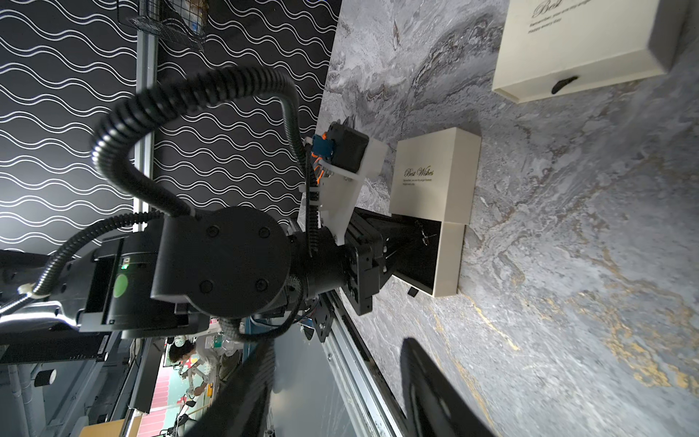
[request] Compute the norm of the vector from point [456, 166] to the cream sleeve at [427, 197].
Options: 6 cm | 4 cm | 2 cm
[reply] 4 cm
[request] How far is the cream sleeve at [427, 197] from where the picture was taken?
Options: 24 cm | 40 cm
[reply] 24 cm
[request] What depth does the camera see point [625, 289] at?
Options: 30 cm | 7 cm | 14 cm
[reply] 14 cm
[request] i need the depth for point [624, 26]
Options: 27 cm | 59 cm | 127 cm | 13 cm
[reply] 13 cm
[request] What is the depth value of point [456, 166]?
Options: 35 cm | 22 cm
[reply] 22 cm
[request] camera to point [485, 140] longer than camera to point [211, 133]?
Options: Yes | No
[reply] No
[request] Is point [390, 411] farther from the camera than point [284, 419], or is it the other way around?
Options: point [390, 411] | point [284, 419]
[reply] point [284, 419]
